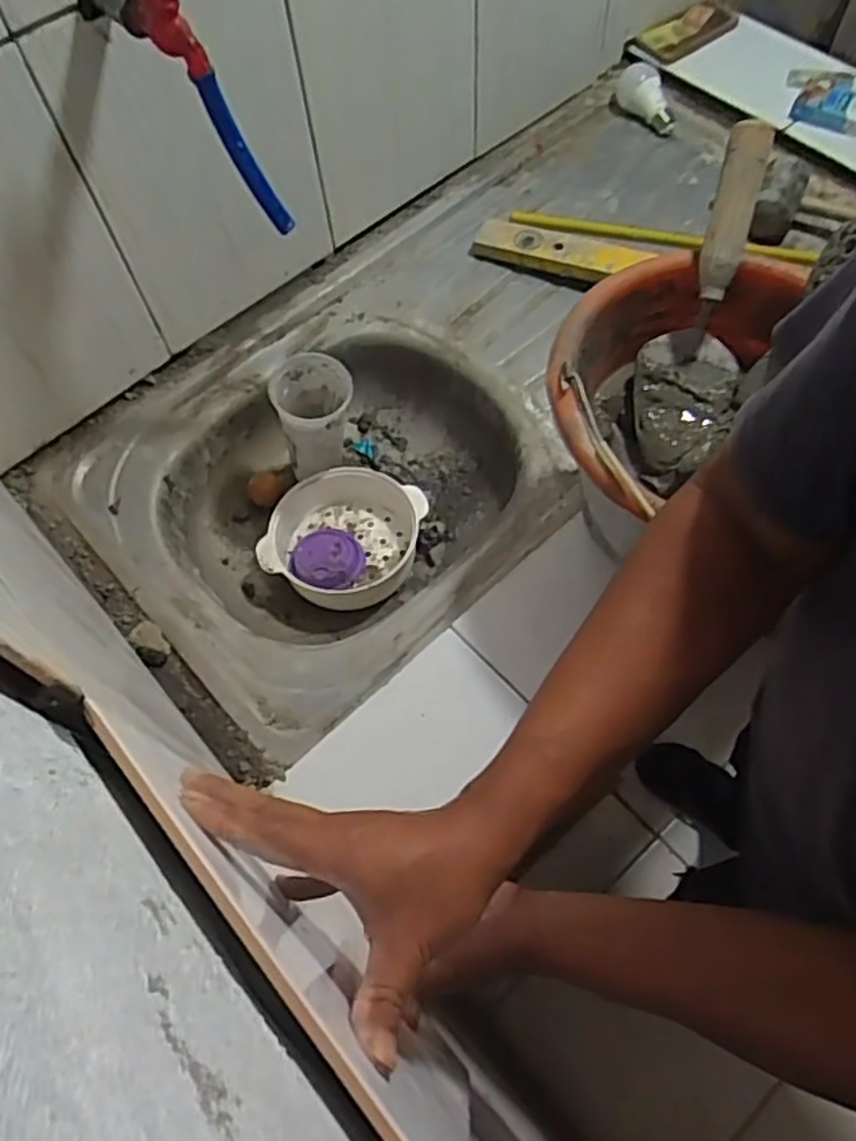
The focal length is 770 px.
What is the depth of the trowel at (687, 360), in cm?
66.3
